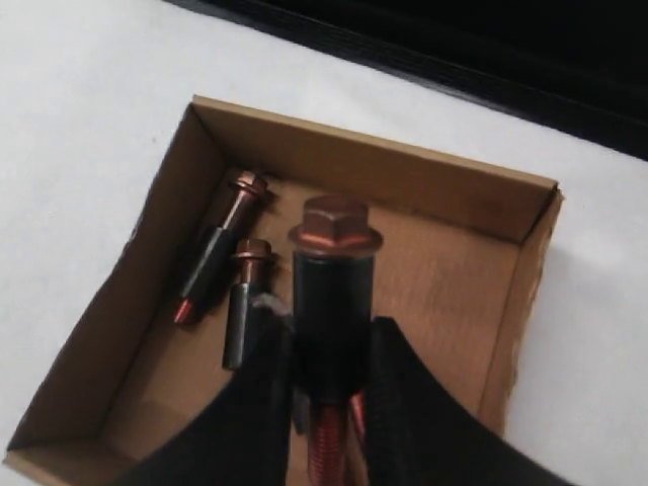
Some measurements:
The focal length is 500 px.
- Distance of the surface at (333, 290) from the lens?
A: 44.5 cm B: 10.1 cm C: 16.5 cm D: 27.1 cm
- B
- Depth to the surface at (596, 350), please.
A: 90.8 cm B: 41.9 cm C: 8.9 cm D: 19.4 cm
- D
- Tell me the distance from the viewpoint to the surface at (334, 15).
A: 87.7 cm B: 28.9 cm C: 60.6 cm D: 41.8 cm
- B
